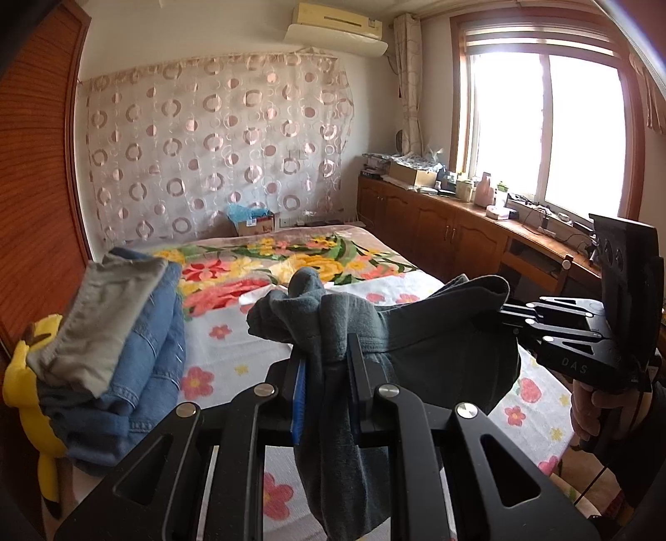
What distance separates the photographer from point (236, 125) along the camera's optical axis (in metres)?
1.68

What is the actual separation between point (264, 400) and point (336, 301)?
0.05 meters

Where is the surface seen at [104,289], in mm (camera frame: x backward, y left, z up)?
(-243, 287, -8)

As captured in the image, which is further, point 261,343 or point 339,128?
point 339,128

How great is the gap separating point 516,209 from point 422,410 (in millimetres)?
1892

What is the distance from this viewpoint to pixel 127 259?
306mm

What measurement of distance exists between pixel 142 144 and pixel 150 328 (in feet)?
6.62

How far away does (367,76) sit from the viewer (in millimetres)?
1831

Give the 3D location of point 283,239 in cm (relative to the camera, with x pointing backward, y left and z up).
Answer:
(-144.3, 24.6, 24.4)

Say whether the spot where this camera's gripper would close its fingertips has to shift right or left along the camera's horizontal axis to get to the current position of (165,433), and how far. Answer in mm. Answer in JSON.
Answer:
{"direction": "left", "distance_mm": 44}

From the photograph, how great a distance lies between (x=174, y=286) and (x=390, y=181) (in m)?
2.04

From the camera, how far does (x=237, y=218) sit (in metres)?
1.92

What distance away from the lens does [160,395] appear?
8.61 inches

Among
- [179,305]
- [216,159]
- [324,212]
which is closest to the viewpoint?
[179,305]

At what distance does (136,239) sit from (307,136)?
169.7cm

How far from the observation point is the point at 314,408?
96 millimetres

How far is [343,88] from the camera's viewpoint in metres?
1.83

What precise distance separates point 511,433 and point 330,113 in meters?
2.39

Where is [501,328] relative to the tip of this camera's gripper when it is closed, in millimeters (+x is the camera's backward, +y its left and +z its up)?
(-14, -118, 4)

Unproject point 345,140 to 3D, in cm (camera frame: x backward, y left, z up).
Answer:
(-210.9, -16.8, 129.9)

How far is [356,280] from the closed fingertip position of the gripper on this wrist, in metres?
0.98

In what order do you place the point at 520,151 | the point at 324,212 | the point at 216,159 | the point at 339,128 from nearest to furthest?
the point at 520,151 < the point at 216,159 < the point at 339,128 < the point at 324,212

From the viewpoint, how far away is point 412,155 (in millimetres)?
2021

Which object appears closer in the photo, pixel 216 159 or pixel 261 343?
pixel 261 343

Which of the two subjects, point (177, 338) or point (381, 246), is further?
point (381, 246)

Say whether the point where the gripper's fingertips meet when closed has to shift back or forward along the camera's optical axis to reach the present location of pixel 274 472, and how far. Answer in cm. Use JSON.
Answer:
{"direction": "forward", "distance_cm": 7.1}

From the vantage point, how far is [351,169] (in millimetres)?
2284
